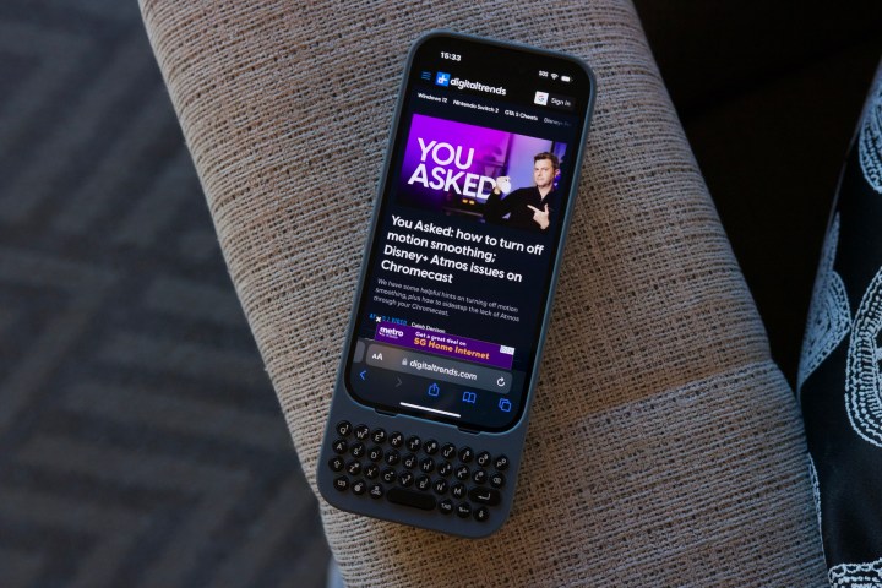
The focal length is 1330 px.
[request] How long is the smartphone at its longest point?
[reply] 18.4 cm
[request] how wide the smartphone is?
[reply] 7.1 cm
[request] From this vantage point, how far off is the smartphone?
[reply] 50.1 cm
